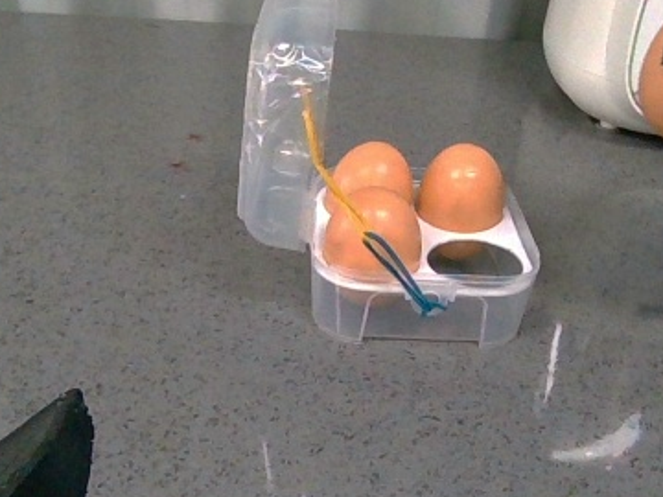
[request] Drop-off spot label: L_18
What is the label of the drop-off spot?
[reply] L_18
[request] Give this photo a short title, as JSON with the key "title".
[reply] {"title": "Three Brown Eggs in an Open Plastic Box"}
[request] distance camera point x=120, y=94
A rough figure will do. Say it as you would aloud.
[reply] Fifty-seven centimetres.
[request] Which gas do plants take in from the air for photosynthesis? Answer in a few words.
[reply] Carbon dioxide
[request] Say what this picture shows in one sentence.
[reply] An open clear plastic box holding three brown eggs, with one empty space, sits on a speckled grey surface, with part of a rounded white object at the upper right.
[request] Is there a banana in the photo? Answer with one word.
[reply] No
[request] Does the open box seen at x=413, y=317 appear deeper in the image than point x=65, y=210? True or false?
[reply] False.
